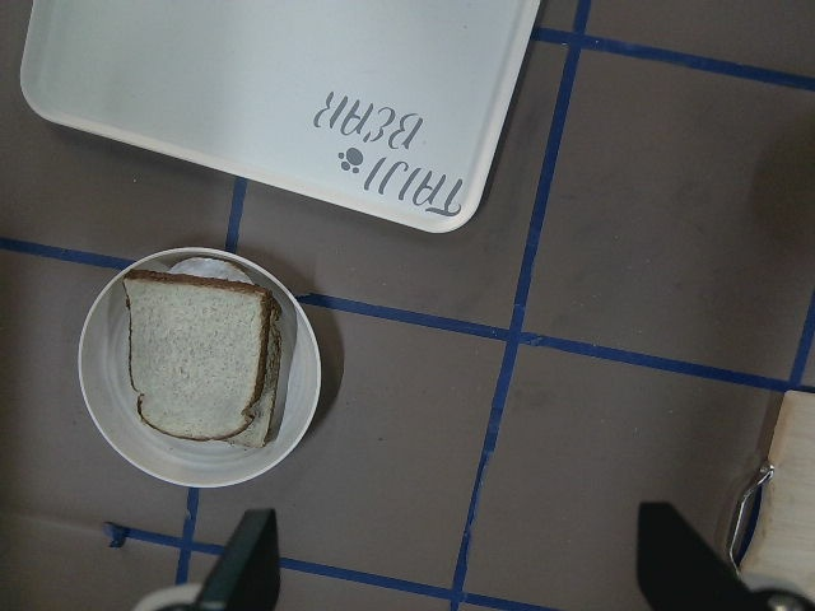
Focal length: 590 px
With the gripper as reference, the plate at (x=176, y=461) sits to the left.
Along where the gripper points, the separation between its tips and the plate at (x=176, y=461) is 13.4 inches.
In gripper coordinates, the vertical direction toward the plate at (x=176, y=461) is down.
